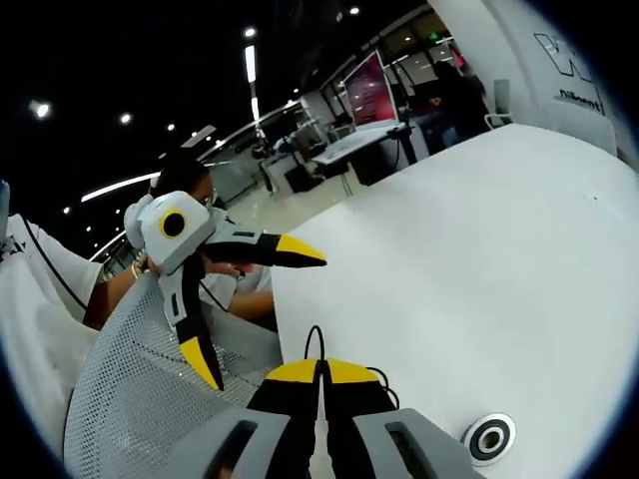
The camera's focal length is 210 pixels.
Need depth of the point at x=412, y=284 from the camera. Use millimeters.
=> Depth: 227 millimeters.
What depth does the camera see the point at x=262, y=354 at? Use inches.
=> Roughly 9.4 inches.
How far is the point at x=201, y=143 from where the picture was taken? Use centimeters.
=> Maybe 387.0 centimeters.
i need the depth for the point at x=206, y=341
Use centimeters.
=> Close to 14.9 centimeters.
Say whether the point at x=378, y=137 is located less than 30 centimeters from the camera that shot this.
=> nope
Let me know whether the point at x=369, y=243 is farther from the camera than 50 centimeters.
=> nope
